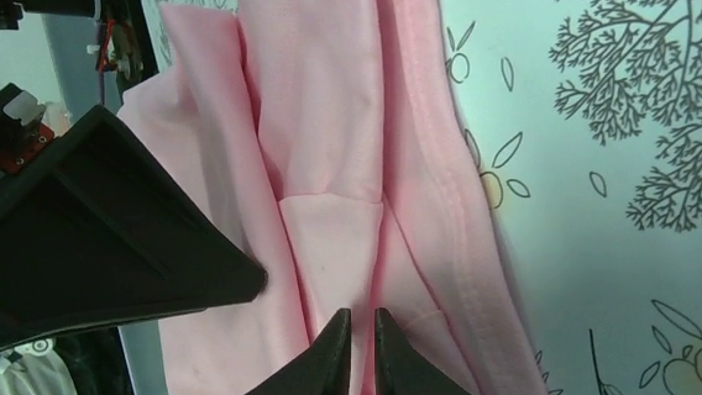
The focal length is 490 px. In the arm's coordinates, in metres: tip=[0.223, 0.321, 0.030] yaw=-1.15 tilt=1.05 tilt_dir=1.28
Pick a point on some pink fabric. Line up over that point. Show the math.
Pink fabric: pixel (300, 120)
Spot straight below the gripper: (376, 314)
Offset right in the picture ≈ -0.038 m
Offset up in the picture ≈ 0.059 m
Picture right, in the arm's axes = (cos(yaw), sin(yaw)) = (cos(-1.15), sin(-1.15)) = (0.408, -0.913)
Picture up, in the arm's axes = (-sin(yaw), cos(yaw)) = (0.913, 0.408)
Move = offset right × picture right + offset up × picture up = -0.038 × (0.408, -0.913) + 0.059 × (0.913, 0.408) = (0.038, 0.059) m
Target = tip + move = (0.223, 0.321) + (0.038, 0.059) = (0.261, 0.380) m
Length of the move = √(0.038² + 0.059²) = 0.070 m
Lined up before moving (within 0.02 m)? 0.070 ≥ 0.02, so no
